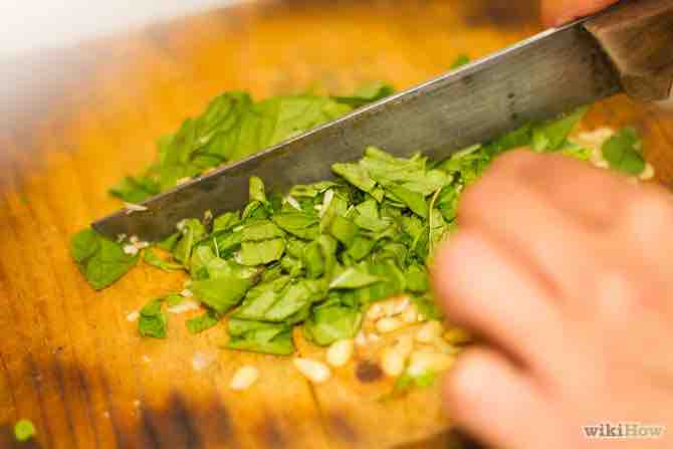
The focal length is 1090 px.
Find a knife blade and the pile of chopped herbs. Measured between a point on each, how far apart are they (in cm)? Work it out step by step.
Knife blade: pixel (402, 124), depth: about 37.2 cm
Pile of chopped herbs: pixel (308, 222), depth: about 36.1 cm
Gap across the image: about 4.6 cm
Depth gap = 37.2 - 36.1 = 1.1 cm
Straight-line distance = sqrt(gap across the image^2 + depth gap^2) = sqrt(4.6^2 + 1.1^2) = 4.7 cm
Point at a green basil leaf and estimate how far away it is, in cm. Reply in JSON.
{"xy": [100, 258], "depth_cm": 37.4}
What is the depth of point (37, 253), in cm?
38.4
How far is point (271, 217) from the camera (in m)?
0.368
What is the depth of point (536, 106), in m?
0.380
